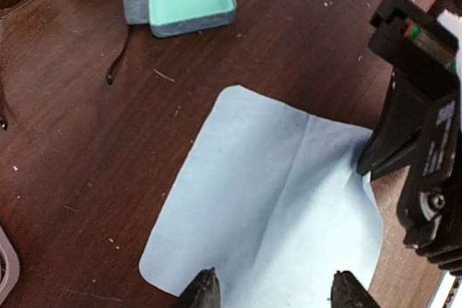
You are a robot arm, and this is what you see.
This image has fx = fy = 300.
How far away along the pointing direction is the light-blue square cloth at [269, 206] from the gripper fingertips?
=> 7.6 cm
